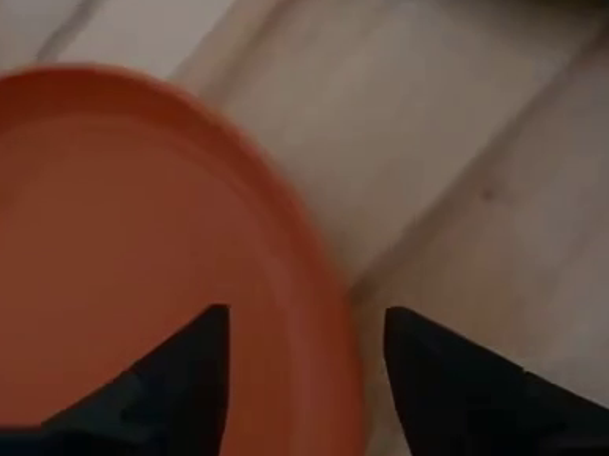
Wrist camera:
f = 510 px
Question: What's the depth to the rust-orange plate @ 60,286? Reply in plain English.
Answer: I'd estimate 0.166m.

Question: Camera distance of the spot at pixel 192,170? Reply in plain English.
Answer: Its depth is about 0.156m.

